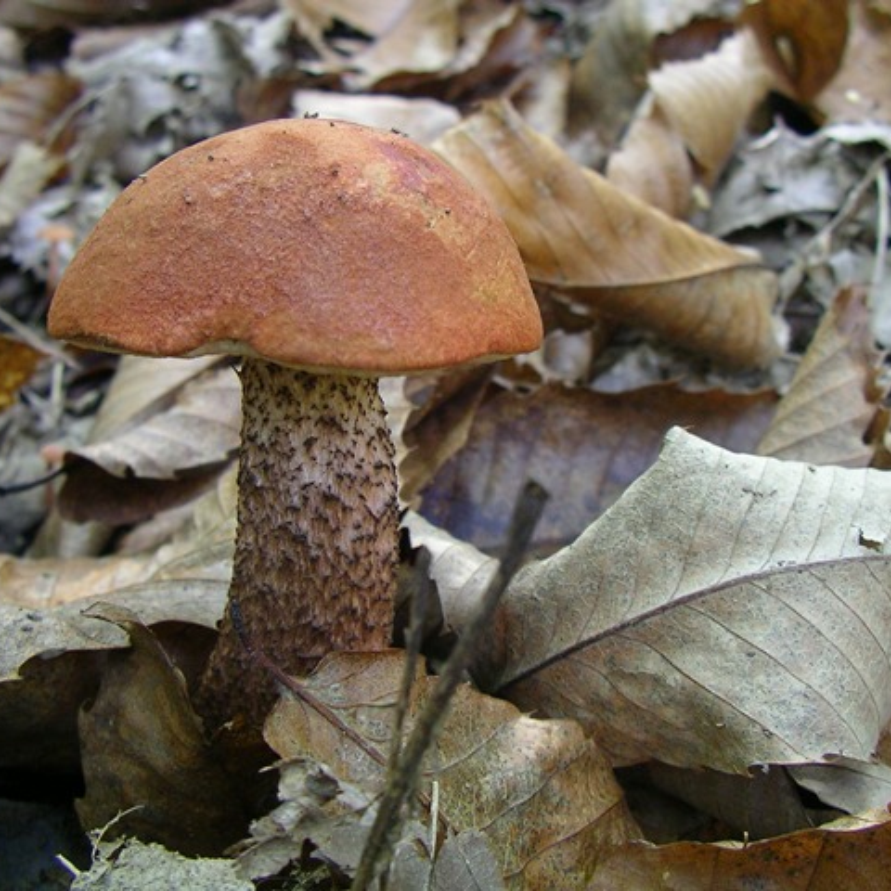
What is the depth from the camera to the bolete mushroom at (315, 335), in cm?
24.0
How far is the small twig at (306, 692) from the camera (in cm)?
21.4
